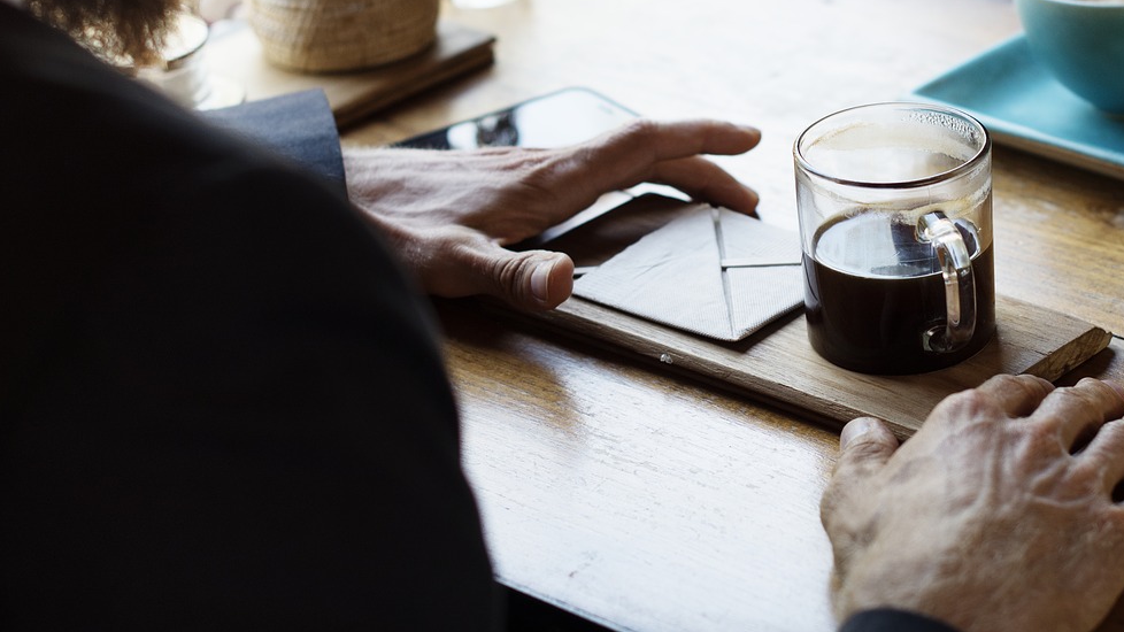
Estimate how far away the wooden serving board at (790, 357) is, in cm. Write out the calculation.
Edge pixels: (545, 327), (1108, 331)
Actual size: about 31.0 cm
Size in the image = sqrt((1108 - 545)^2 + (331 - 327)^2) = 563 px
Focal length: about 1800 px
Depth = focal length * actual size / size in the image = 1800 * 31.0 / 563 = 99.1 cm
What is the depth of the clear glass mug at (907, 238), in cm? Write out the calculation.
Edge pixels: (893, 101), (893, 374)
Actual size: about 14.7 cm
Size in the image = 374 - 101 = 273 px
Depth = focal length * actual size / size in the image = 1800 * 14.7 / 273 = 96.9 cm
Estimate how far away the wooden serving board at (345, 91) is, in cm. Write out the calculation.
Edge pixels: (204, 57), (492, 59)
Actual size: about 22.7 cm
Size in the image = sqrt((492 - 204)^2 + (59 - 57)^2) = 288 px
Depth = focal length * actual size / size in the image = 1800 * 22.7 / 288 = 141.9 cm
